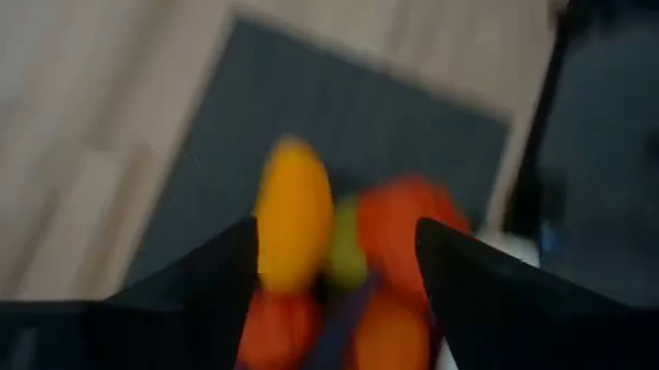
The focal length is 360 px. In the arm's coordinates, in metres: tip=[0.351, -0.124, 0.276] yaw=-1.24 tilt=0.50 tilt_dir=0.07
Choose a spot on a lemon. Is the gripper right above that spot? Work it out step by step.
Lemon: at (293, 209)
Spot straight below the gripper: (298, 229)
Error right in the image: about -0.004 m
Error up in the image: about 0.012 m
Image right, in the arm's axes = (cos(yaw), sin(yaw)) = (cos(-1.24), sin(-1.24)) = (0.325, -0.946)
Image up, in the arm's axes = (-sin(yaw), cos(yaw)) = (0.946, 0.325)
Move = error right * image right + error up * image up = -0.004 * (0.325, -0.946) + 0.012 * (0.946, 0.325) = (0.010, 0.008) m
New position = tip + move = (0.351, -0.124) + (0.010, 0.008) = (0.361, -0.116) m
Length of the move = sqrt(0.010^2 + 0.008^2) = 0.013 m
Lined up (within 0.02 m)? 0.013 < 0.02, so yes
